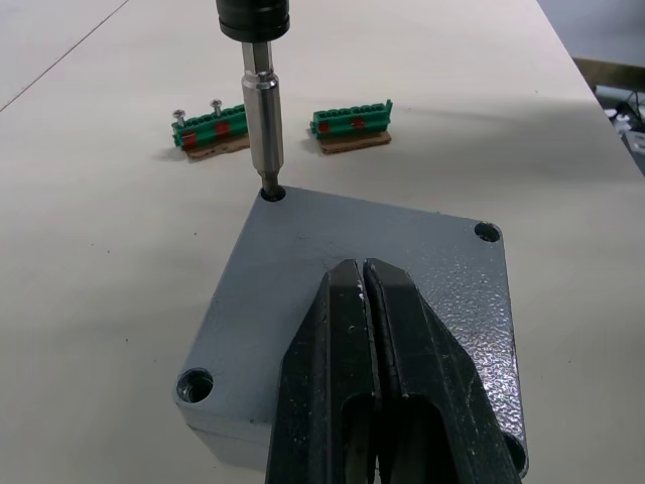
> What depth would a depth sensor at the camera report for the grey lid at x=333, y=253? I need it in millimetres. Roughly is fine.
108 millimeters
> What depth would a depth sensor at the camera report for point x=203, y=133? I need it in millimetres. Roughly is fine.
195 millimeters
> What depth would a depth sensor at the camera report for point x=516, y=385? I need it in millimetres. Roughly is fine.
85 millimeters
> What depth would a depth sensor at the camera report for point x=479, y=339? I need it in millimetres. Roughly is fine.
93 millimeters
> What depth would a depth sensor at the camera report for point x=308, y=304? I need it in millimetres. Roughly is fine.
97 millimeters
